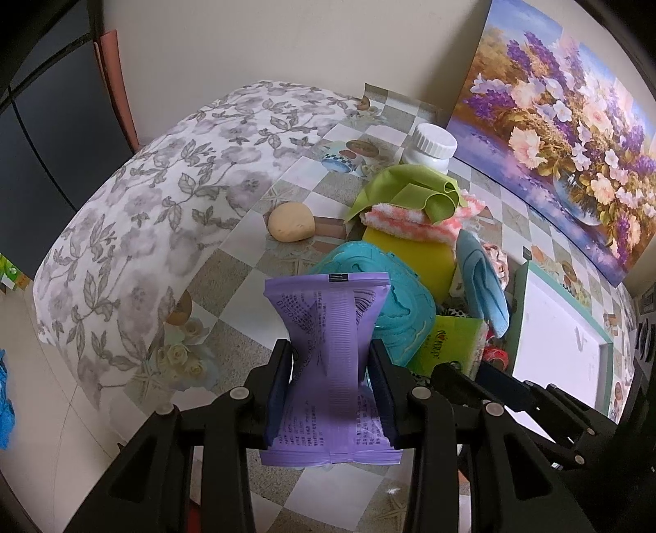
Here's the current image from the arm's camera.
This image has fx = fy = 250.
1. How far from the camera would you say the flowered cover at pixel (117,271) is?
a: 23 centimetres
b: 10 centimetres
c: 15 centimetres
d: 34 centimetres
a
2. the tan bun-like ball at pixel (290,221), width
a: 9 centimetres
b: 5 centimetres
b
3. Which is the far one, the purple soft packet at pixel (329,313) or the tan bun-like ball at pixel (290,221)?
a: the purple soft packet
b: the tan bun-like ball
b
